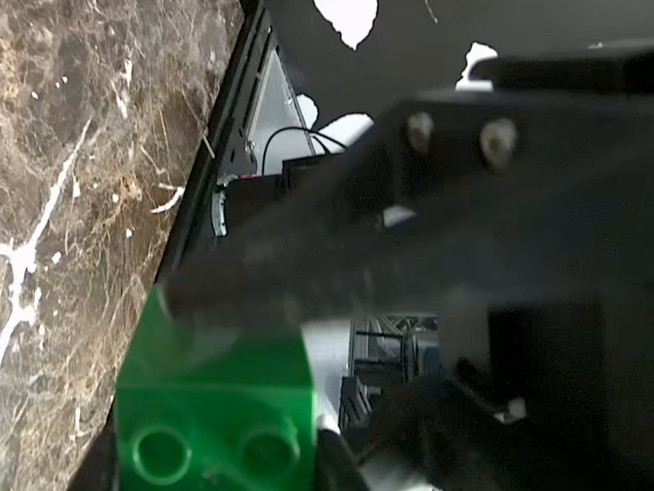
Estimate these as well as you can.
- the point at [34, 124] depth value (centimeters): 26.2
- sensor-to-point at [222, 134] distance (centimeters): 50.0
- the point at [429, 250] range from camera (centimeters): 8.4
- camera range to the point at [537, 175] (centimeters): 8.6
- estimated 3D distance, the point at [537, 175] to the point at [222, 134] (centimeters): 44.5
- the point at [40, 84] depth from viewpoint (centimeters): 26.7
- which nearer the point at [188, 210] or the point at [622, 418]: point at [622, 418]
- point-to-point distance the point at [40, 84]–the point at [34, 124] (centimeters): 2.4
